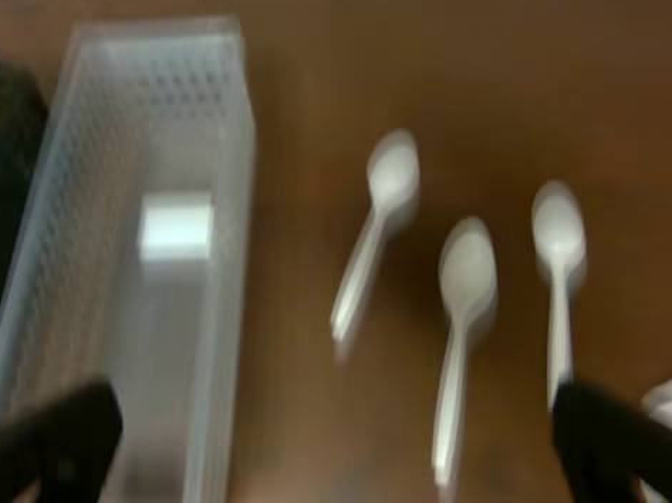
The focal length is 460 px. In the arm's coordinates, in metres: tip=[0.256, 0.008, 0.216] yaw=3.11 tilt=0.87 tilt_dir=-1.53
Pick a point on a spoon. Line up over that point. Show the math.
Spoon: at (392, 171)
Going straight down, the gripper lands at: (357, 447)
Gap right in the image ~ 0.034 m
Gap up in the image ~ 0.204 m
Image right, in the arm's axes = (cos(yaw), sin(yaw)) = (cos(3.11), sin(3.11)) = (-1.000, 0.032)
Image up, in the arm's axes = (-sin(yaw), cos(yaw)) = (-0.032, -1.000)
Move = gap right * image right + gap up * image up = 0.034 * (-1.000, 0.032) + 0.204 * (-0.032, -1.000) = (-0.041, -0.203) m
Goal = tip + move = (0.256, 0.008) + (-0.041, -0.203) = (0.215, -0.195) m
Distance to move = sqrt((-0.041)**2 + (-0.203)**2) = 0.207 m
Already lined up (within 0.02 m)? 0.207 >= 0.02, so no
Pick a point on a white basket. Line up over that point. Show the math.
White basket: at (124, 317)
Going straight down, the gripper lands at: (357, 447)
Gap right in the image ~ -0.169 m
Gap up in the image ~ 0.087 m
Image right, in the arm's axes = (cos(yaw), sin(yaw)) = (cos(3.11), sin(3.11)) = (-1.000, 0.032)
Image up, in the arm's axes = (-sin(yaw), cos(yaw)) = (-0.032, -1.000)
Move = gap right * image right + gap up * image up = -0.169 * (-1.000, 0.032) + 0.087 * (-0.032, -1.000) = (0.166, -0.092) m
Goal = tip + move = (0.256, 0.008) + (0.166, -0.092) = (0.422, -0.084) m
Distance to move = sqrt(0.166**2 + (-0.092)**2) = 0.190 m
Already lined up (within 0.02 m)? 0.190 >= 0.02, so no
